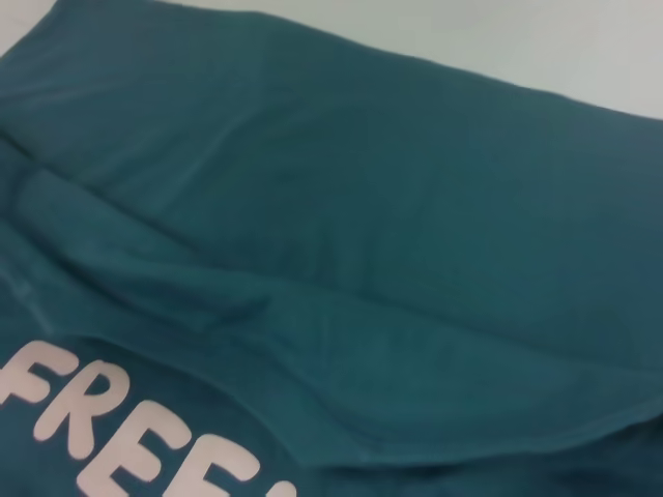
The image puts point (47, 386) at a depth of 13 inches.
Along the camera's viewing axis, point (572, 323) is 14 inches out.
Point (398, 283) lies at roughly 14 inches from the camera.
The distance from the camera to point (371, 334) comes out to 13 inches.
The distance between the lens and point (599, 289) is 14 inches.
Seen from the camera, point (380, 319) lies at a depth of 14 inches.
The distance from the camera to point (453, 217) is 16 inches.
